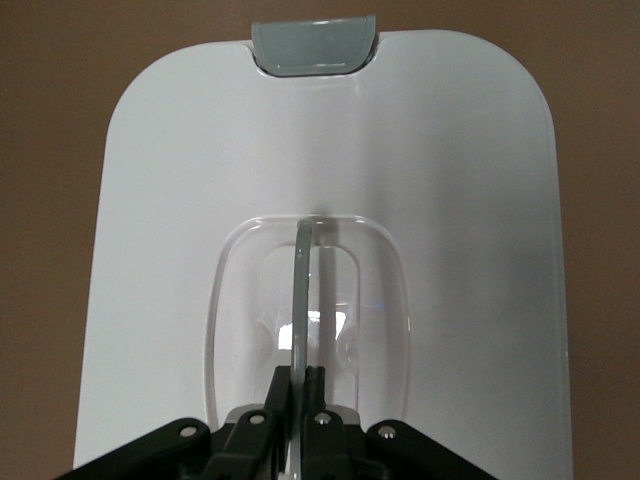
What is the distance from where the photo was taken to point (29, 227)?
347 mm

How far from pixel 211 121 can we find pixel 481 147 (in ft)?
0.426

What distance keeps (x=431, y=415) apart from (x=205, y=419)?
0.326 ft

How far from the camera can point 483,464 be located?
6.28 inches

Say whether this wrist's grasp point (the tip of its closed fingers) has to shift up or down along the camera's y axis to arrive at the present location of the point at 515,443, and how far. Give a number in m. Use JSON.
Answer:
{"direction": "down", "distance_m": 0.021}

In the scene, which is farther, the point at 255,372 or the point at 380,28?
the point at 380,28

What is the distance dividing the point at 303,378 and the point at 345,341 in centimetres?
3.6

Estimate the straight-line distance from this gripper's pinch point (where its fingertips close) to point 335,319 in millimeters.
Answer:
35

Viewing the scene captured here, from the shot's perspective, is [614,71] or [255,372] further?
[614,71]

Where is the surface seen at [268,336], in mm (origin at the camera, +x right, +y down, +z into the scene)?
(-26, 44, 183)

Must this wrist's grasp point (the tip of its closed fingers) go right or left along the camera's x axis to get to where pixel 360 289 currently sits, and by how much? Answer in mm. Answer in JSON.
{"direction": "right", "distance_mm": 28}

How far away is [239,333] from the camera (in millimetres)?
184

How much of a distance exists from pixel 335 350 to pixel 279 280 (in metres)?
0.042

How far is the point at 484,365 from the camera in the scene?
0.165 metres

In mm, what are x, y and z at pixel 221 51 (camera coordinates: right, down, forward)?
(-51, -97, 194)

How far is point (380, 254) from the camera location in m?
0.179

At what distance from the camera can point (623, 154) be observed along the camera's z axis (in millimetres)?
327

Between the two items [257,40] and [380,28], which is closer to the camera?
[257,40]

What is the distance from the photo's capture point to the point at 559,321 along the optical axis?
0.543ft

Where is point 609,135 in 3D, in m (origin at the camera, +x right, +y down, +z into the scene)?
(0.244, -0.093, 0.328)

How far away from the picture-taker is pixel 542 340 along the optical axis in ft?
0.540

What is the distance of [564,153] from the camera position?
0.329m

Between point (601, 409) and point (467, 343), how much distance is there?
254 mm

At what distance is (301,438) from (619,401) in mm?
346

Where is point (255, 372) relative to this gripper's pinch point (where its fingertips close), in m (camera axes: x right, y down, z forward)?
(-0.021, -0.002, 0.017)
